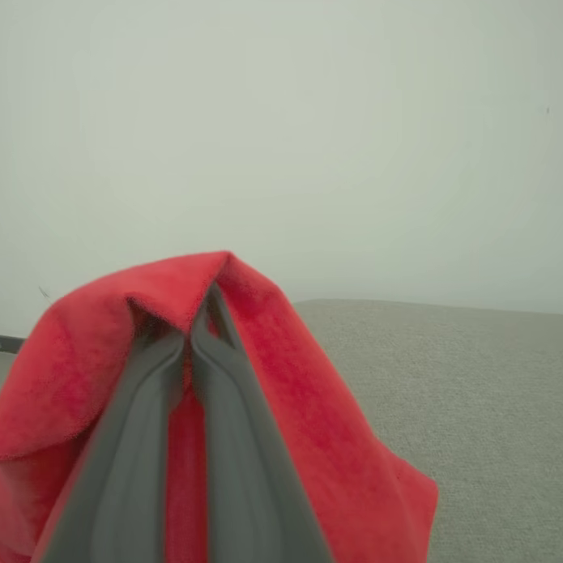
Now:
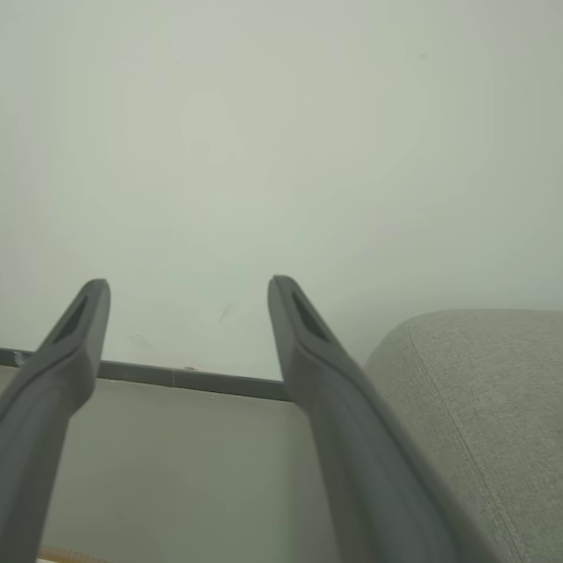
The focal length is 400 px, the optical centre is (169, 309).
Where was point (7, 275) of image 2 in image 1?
out of view
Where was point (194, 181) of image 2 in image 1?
[129, 185]
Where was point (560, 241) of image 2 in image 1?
[426, 245]
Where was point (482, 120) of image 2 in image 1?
[357, 143]
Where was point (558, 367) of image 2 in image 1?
[368, 340]
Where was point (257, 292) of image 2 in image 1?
hidden
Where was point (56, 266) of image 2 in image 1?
[12, 257]
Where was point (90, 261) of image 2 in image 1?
[42, 252]
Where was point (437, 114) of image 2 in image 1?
[321, 137]
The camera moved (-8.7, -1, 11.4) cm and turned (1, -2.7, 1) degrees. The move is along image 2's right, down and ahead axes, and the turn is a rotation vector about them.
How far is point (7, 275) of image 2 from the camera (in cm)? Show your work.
In image 1: out of view, so can't triangulate
Estimated depth ≈ 86.0 cm
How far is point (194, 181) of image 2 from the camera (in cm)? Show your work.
In image 1: (129, 185)
Lens distortion: small
Corrected for the turn = (129, 185) rotated by (-1, 2.7, -1) degrees = (146, 194)
Disparity in x = 146 - 194 = -48 px
Pixels from centre = 146 - 169 = -23 px
Depth = (focal length * move right - pixels from centre * move ahead) / disparity = (400 * (-8.7) - (-23) * 11.4) / (-48) = (-3480 - (-262.2)) / (-48) = -3217.8 / (-48) = 67.0 cm
